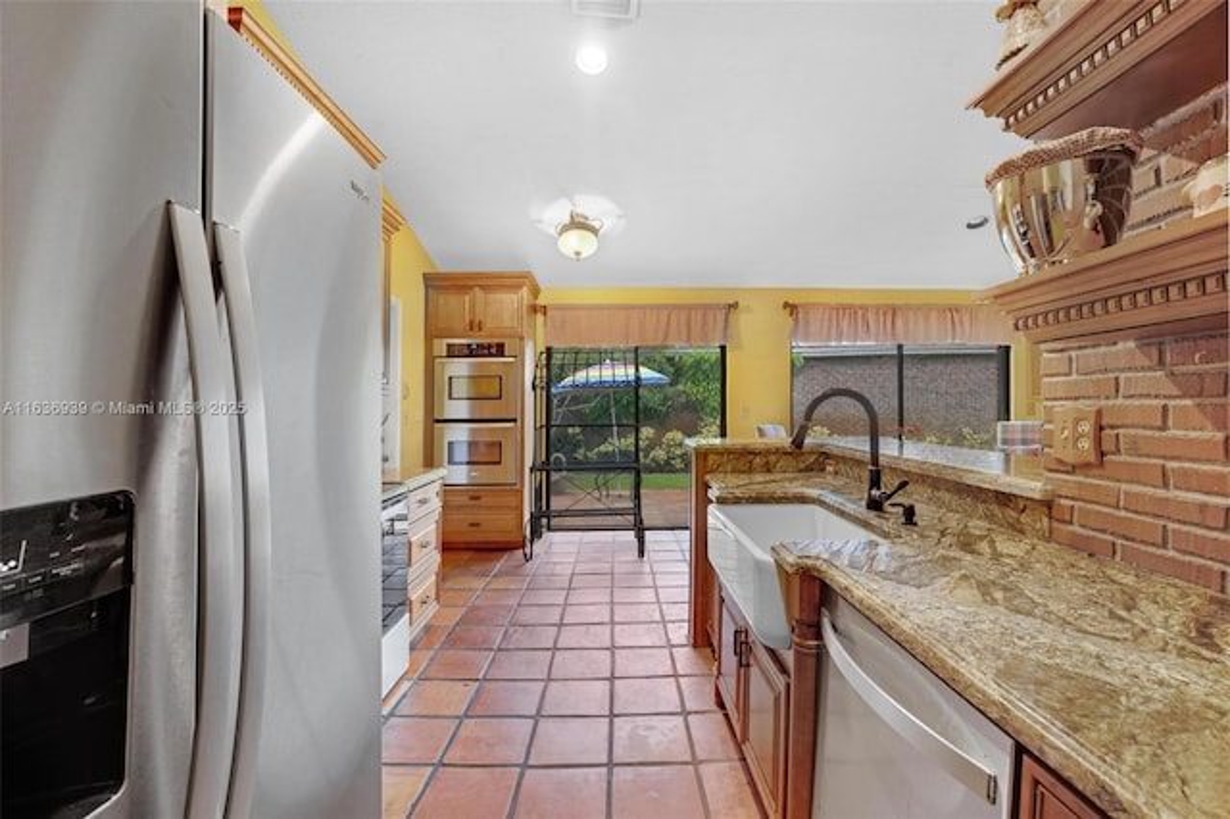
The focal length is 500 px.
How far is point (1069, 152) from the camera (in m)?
0.916
